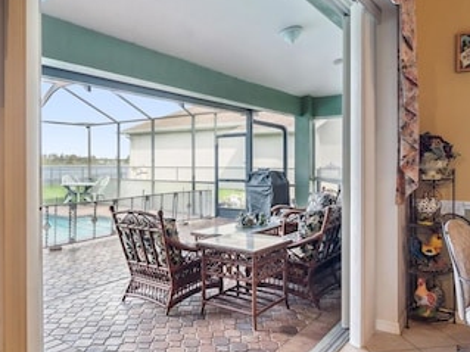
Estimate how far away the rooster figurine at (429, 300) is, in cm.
282.0
